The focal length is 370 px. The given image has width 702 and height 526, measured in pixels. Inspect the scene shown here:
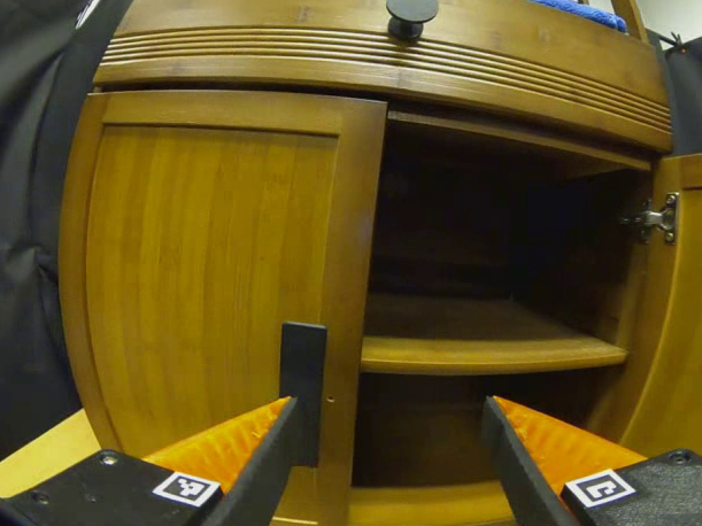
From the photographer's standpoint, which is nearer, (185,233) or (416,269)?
(185,233)

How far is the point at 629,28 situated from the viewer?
241 millimetres

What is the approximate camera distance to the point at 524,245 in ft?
1.879

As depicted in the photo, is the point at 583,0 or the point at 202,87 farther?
the point at 583,0

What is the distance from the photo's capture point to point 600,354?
294mm

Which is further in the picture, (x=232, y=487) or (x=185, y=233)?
(x=185, y=233)

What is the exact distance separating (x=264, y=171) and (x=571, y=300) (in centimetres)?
40.5

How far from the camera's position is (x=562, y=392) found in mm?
411

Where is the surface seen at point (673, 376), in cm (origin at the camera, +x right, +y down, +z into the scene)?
(28.3, 13.0, 22.2)

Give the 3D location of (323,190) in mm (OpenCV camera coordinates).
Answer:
(-21, -59, 259)

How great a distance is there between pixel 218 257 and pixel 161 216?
2.41 inches

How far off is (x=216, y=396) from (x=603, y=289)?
412mm

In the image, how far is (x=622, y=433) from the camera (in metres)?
0.271

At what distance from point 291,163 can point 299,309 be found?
0.122 meters

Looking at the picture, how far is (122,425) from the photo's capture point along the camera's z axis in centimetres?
28.8

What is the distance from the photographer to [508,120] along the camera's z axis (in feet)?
0.835

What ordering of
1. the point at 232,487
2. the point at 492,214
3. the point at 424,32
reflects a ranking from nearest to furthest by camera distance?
the point at 232,487, the point at 424,32, the point at 492,214

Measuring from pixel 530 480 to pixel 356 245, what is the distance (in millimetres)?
209

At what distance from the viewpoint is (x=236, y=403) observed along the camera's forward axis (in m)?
0.282

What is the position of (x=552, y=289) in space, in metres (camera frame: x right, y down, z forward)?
(0.285, 0.050, 0.469)

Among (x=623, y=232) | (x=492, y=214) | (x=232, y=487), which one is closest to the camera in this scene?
(x=232, y=487)

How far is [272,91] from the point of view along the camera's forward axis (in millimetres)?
246

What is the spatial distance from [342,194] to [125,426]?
0.339m
